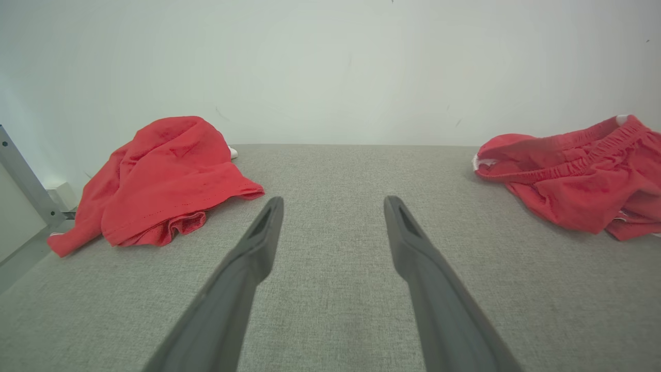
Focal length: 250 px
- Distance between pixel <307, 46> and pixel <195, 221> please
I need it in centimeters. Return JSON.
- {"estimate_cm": 46.6}
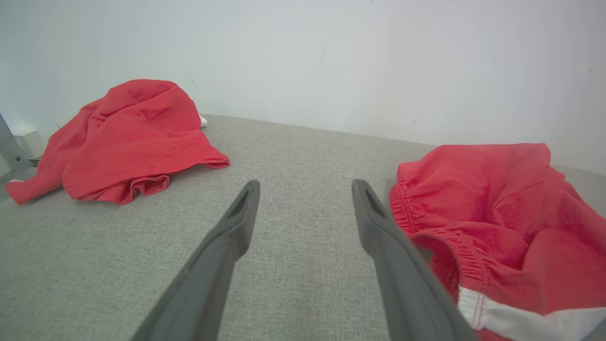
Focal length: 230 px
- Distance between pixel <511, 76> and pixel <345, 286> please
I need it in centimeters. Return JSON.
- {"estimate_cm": 69.3}
